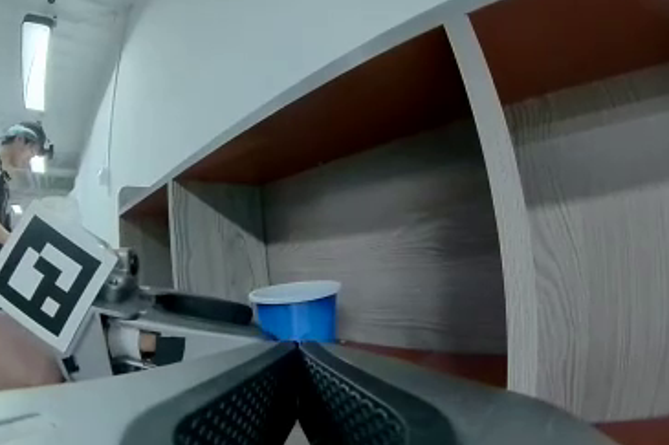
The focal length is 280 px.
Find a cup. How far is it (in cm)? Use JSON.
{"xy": [296, 308], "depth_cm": 19.1}
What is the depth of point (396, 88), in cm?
16.4
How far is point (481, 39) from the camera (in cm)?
11.4
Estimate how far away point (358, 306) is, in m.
0.285
